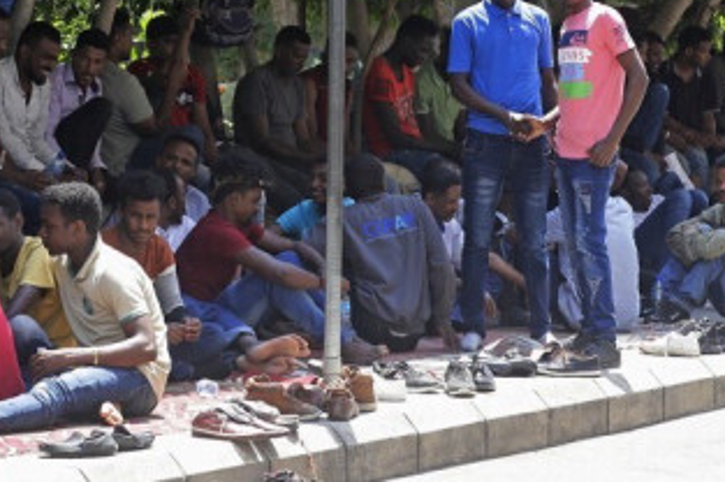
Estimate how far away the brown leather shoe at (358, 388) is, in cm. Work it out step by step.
Edges: (359, 367), (359, 412)
Physical size across the line of sight: about 17.6 cm
Apparent size = 412 - 367 = 45 px
Focal length: about 2130 px
Distance from the camera = focal length * physical size / apparent size = 2130 * 17.6 / 45 = 833.1 cm
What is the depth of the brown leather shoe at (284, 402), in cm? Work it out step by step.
Edges: (244, 390), (324, 412)
Physical size across the line of sight: about 31.6 cm
Apparent size = sqrt((324 - 244)^2 + (412 - 390)^2) = 83 px
Distance from the camera = focal length * physical size / apparent size = 2130 * 31.6 / 83 = 810.9 cm
